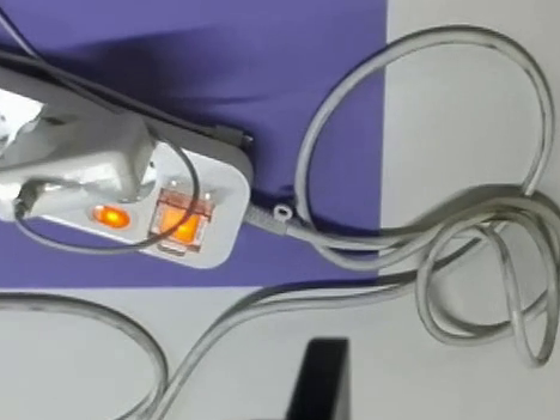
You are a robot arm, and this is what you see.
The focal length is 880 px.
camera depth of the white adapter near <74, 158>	466 millimeters
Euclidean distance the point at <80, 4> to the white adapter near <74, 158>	125 millimeters
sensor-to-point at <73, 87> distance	562 millimeters
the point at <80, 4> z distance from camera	549 millimeters
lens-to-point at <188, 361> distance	646 millimeters
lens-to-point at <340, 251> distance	606 millimeters
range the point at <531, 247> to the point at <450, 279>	63 millimeters
